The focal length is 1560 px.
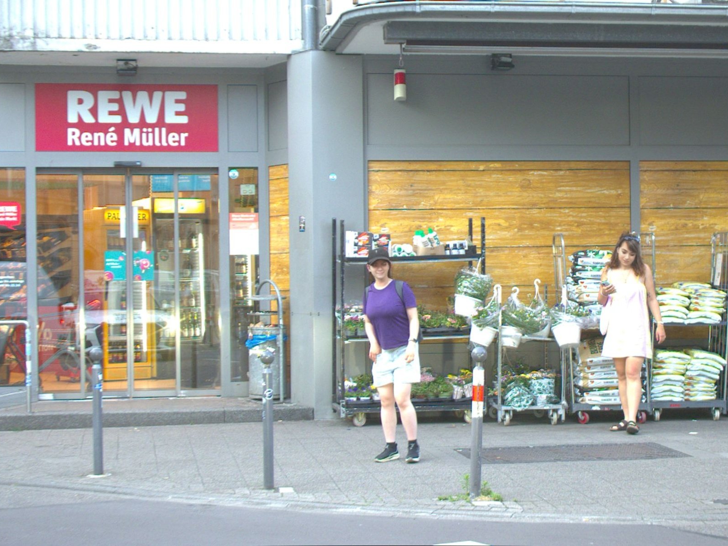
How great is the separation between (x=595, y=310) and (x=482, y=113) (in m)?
2.26

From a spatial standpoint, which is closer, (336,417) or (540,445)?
(540,445)

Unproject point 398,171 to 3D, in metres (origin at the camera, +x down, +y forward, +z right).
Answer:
(-0.96, 14.86, 0.33)

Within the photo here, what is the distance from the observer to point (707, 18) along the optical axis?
13255 millimetres

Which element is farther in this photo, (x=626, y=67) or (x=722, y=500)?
(x=626, y=67)

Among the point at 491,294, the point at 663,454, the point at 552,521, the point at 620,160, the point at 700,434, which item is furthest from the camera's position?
the point at 620,160

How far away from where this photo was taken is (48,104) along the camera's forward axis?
15.4m

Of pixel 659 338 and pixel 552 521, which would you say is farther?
pixel 659 338

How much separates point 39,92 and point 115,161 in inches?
39.4

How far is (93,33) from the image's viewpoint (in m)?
14.7

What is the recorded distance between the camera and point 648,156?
1514 cm

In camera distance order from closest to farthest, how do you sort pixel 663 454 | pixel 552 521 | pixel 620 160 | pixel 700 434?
pixel 552 521
pixel 663 454
pixel 700 434
pixel 620 160

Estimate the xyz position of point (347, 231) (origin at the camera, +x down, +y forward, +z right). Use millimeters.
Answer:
(-389, 14664, -153)

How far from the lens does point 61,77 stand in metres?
15.4

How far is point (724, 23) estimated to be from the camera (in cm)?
1335

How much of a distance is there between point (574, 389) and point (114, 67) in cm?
552

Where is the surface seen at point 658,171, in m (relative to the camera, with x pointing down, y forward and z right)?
(-0.98, 15.20, 2.87)

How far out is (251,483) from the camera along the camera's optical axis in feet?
36.5

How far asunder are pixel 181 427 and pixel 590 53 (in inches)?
195

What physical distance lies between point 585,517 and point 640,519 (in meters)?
0.34

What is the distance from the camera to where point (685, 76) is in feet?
49.9

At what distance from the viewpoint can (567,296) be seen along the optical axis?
15060 mm

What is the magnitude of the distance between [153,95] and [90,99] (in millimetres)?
616
